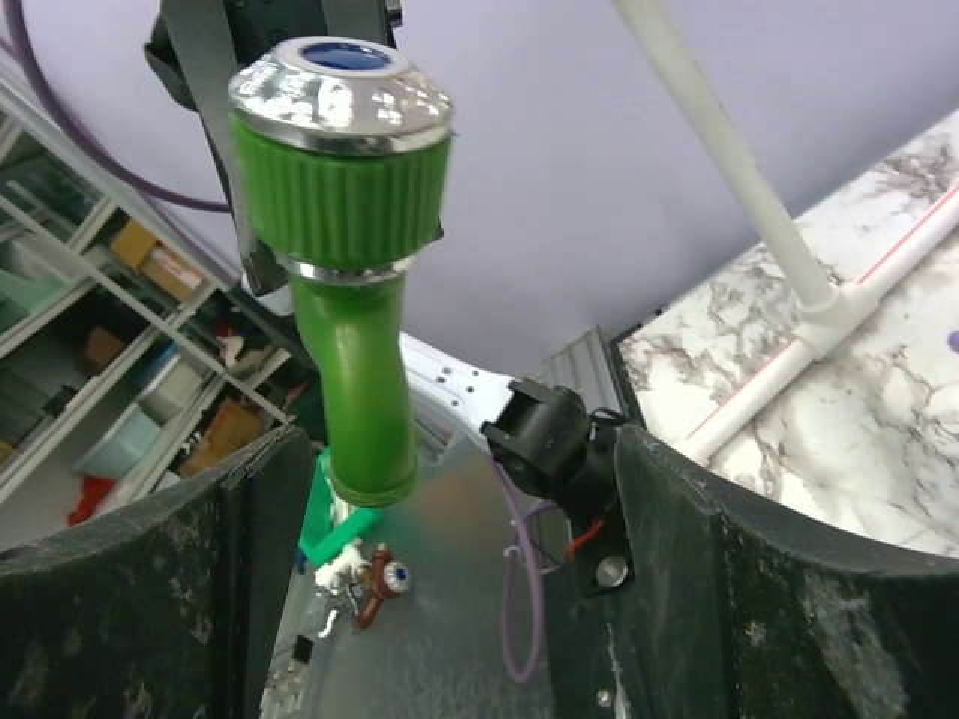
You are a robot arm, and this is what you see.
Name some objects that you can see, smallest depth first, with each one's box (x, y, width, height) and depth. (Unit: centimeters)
1. green plastic object: [234, 118, 216, 390], 9.6 cm
2. white plastic pipe: [613, 0, 225, 312], 36.2 cm
3. white plastic pipe: [676, 186, 283, 278], 50.3 cm
4. brown toy: [355, 544, 56, 85], 69.8 cm
5. cardboard box: [111, 220, 91, 81], 222.2 cm
6. green plastic object: [0, 268, 66, 45], 225.5 cm
7. red cloth: [67, 476, 48, 50], 230.1 cm
8. metal shelf: [0, 195, 289, 227], 231.7 cm
9. cardboard box: [82, 327, 44, 47], 242.5 cm
10. cardboard box: [178, 398, 86, 78], 254.1 cm

